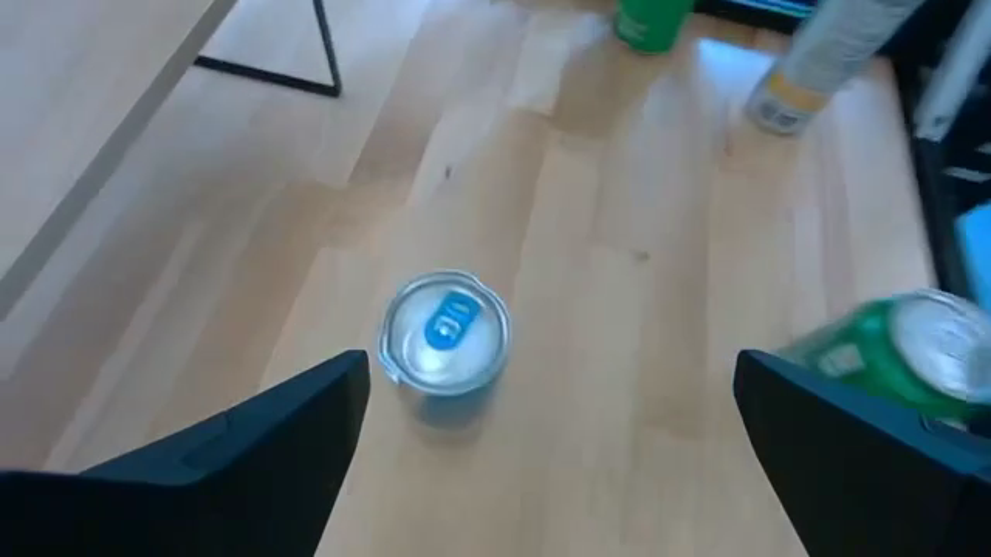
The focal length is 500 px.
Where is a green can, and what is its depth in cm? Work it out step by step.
Location: (648, 22)
Endpoints: (613, 27), (680, 27)
Apparent span = 680 - 613 = 67 px
Physical span ≈ 6.0 cm
Depth = focal length * physical span / apparent span = 500 * 6.0 / 67 = 44.8 cm
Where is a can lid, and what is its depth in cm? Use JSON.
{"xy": [940, 325], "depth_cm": 23.1}
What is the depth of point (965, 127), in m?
0.502
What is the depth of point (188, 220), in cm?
35.4
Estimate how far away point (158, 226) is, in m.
0.349
